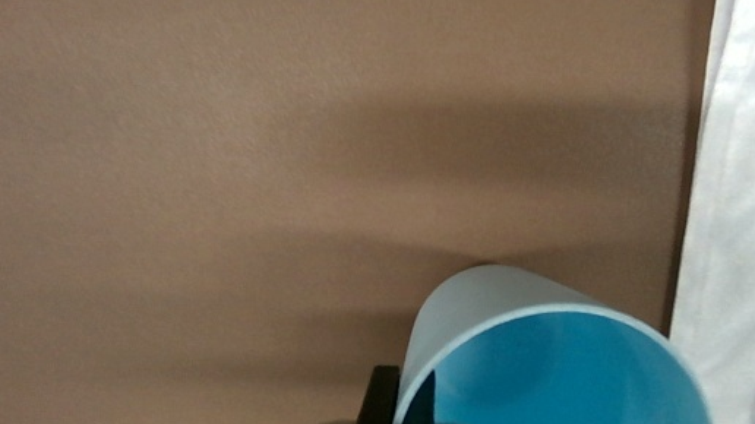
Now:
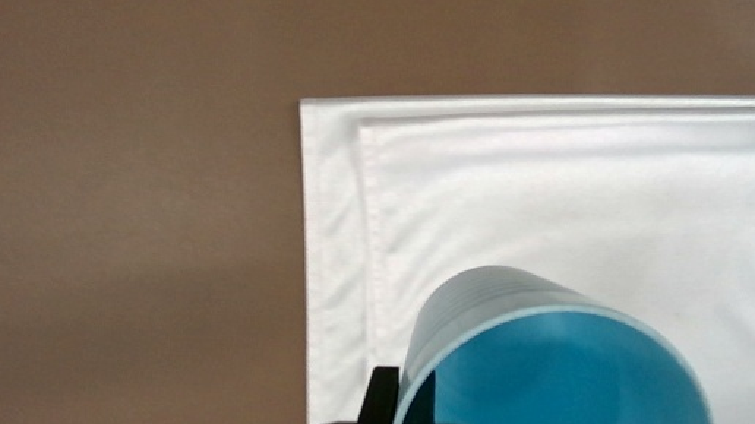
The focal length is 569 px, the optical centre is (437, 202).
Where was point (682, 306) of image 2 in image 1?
out of view
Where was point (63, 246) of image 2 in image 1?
[231, 204]
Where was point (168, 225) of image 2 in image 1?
[432, 188]
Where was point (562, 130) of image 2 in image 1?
out of view
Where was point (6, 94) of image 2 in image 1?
out of view
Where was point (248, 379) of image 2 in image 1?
out of view
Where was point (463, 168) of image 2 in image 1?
out of view
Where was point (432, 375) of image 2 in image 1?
on the gripper
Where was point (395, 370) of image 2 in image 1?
on the gripper
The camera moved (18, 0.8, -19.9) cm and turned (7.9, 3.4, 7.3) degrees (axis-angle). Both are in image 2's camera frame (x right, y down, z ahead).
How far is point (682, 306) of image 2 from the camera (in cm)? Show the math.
Match in image 1: out of view, so can't triangulate
Depth ≈ 44.7 cm
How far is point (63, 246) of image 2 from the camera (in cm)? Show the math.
Match in image 1: (231, 204)
Lens distortion: small
Corrected for the turn = (231, 204) rotated by (-7.9, -3.4, -7.3) degrees = (196, 313)
Parallax in x = 196 - 63 = 133 px
Pixels from centre = 196 - 437 = -241 px
Depth = (focal length * move right - pixels from centre * move ahead) / parallax = (569 * 18 - (-241) * (-19.9)) / 133 = (10242 - 4795.9) / 133 = 5446.1 / 133 = 40.9 cm
